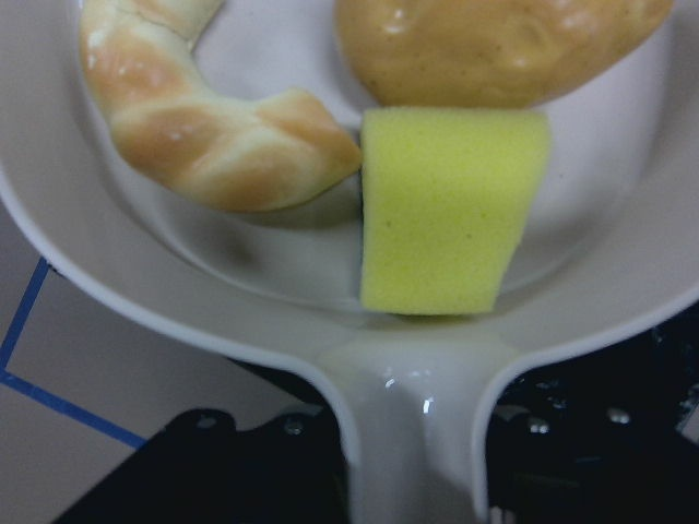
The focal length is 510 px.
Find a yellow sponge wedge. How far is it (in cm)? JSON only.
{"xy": [448, 206], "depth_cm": 14.2}
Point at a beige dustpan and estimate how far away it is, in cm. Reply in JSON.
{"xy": [164, 296], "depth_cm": 13.9}
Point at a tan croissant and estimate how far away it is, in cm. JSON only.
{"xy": [206, 131], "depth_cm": 14.4}
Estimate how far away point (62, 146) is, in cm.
15.3
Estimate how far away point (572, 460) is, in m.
0.096
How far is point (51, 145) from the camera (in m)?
0.150
